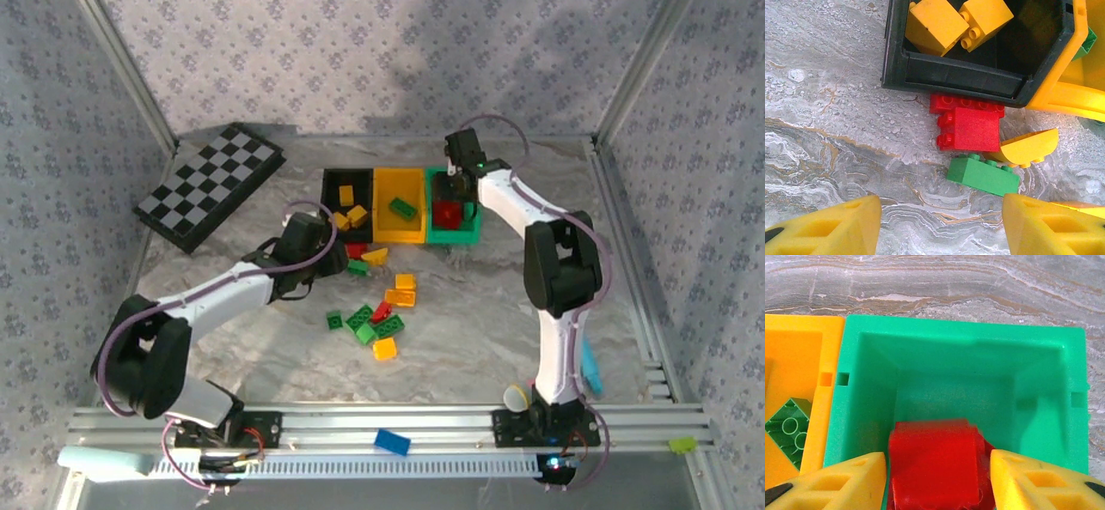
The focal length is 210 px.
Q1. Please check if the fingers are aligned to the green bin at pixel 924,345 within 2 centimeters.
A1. Nope

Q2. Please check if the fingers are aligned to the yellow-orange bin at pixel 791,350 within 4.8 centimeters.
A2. Nope

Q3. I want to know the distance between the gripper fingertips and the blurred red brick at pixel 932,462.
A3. Roughly 0.4 centimeters

